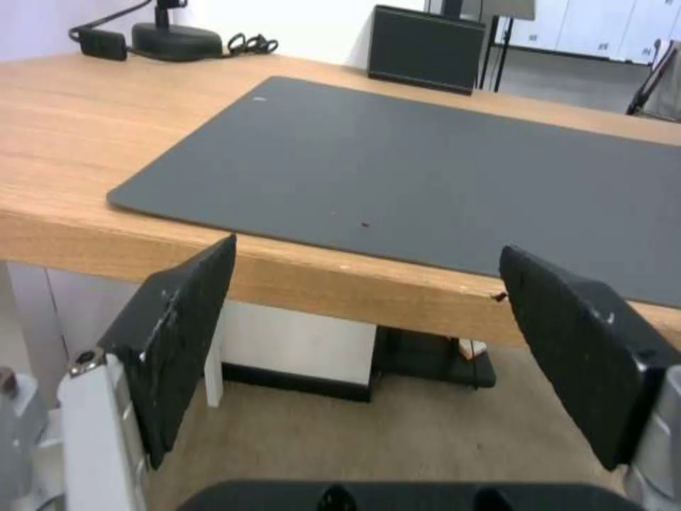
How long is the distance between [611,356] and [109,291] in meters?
1.22

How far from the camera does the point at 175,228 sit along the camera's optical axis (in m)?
0.19

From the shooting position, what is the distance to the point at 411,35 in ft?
2.06

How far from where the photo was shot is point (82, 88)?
0.36 metres

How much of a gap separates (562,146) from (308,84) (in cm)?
34.8

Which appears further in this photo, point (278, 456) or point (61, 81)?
point (278, 456)

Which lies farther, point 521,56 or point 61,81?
point 521,56

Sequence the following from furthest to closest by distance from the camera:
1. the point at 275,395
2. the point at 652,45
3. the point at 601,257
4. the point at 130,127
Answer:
the point at 652,45
the point at 275,395
the point at 130,127
the point at 601,257

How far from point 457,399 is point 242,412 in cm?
72.1

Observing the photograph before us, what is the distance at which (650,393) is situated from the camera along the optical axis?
0.240 ft

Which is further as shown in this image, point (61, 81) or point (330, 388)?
point (330, 388)

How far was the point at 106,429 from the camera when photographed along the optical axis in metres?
0.06

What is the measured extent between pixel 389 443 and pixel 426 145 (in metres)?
0.85

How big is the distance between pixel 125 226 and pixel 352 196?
0.459ft

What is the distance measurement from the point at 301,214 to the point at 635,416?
17.1 centimetres

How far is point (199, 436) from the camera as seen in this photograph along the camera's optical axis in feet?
3.28

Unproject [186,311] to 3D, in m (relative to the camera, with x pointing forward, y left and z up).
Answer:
(0.094, 0.042, -0.011)

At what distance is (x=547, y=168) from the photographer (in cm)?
35.3

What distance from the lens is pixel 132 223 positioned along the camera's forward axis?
0.628 ft

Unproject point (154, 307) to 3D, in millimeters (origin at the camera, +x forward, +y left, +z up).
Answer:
(86, 47, -10)

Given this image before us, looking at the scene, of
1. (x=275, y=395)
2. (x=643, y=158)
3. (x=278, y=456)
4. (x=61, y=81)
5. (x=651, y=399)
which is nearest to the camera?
(x=651, y=399)

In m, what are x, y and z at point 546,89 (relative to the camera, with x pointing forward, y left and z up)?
(2.798, -1.688, 1.032)

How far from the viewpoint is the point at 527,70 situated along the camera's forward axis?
2.76 m
